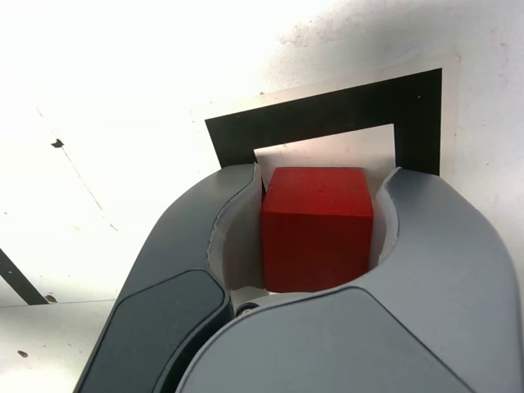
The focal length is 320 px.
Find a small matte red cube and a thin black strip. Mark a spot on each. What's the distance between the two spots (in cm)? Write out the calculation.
Small matte red cube: at (317, 209), depth ≈ 11.5 cm
Thin black strip: at (406, 102), depth ≈ 12.8 cm
Difference across the image ≈ 5.7 cm
Depth difference = 12.8 − 11.5 = 1.3 cm
Straight-line distance = √(difference across the image² + depth difference²) = √(5.7² + 1.3²) = 5.8 cm
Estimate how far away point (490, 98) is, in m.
0.123
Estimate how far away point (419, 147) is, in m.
0.137
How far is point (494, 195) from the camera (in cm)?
14.4
